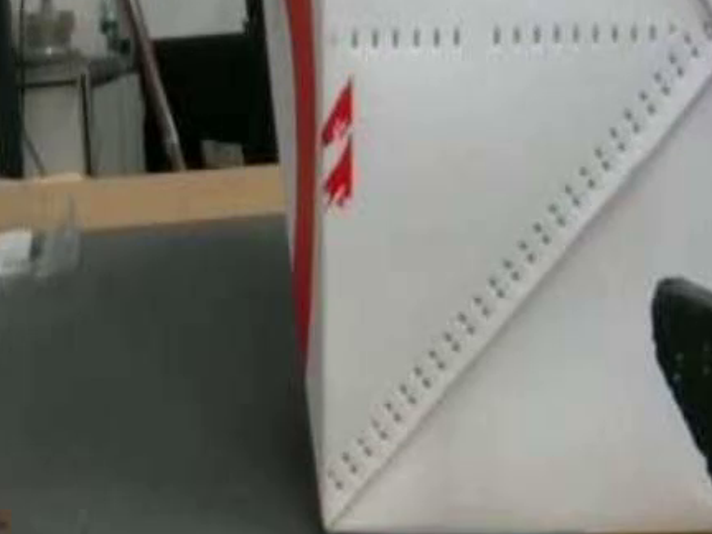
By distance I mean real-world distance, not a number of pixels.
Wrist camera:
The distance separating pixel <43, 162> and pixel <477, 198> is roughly 1.695 metres.
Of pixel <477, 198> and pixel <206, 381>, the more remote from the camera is pixel <206, 381>.
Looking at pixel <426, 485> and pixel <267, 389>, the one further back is pixel <267, 389>.
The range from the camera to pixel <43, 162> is 1.723 metres.
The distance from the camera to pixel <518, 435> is 0.216 metres.
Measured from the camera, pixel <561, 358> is 0.214 metres away.
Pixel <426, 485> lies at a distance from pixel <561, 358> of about 0.043 metres.
